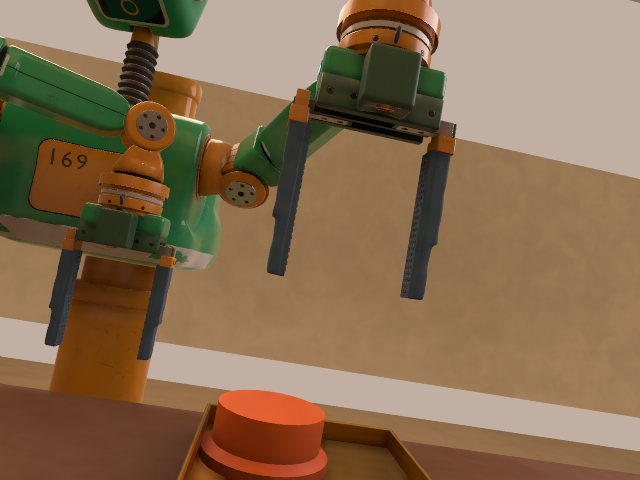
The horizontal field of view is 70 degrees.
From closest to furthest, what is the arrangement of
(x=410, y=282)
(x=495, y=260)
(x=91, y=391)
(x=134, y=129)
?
(x=410, y=282)
(x=134, y=129)
(x=91, y=391)
(x=495, y=260)

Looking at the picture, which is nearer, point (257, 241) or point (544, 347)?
point (257, 241)

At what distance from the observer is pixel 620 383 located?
5.32 meters

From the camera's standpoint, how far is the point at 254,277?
15.951 feet

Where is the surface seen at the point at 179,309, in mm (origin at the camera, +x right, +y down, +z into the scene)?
(-1460, 722, 4742)

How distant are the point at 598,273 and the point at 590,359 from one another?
3.295 feet

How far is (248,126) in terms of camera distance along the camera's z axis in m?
4.96

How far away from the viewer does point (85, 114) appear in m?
0.45

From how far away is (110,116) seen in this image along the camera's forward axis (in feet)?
1.50

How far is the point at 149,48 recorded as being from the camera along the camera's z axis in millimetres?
651

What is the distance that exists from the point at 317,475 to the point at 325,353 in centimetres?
476.3

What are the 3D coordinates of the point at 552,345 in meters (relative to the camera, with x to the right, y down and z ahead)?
(2.670, 1.211, 5.239)

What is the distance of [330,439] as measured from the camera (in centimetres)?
33.9

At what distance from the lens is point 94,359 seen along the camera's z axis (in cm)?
72.7

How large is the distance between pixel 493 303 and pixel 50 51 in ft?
18.03

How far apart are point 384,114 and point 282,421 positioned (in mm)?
196

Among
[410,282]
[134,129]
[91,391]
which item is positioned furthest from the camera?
[91,391]

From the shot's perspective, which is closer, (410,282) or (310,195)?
(410,282)

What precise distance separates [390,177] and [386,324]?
1.64 metres

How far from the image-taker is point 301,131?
291 millimetres

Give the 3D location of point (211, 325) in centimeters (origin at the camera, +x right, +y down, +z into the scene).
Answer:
(-113.5, 89.4, 477.2)

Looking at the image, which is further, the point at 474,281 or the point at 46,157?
the point at 474,281

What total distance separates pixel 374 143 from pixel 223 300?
2393 mm
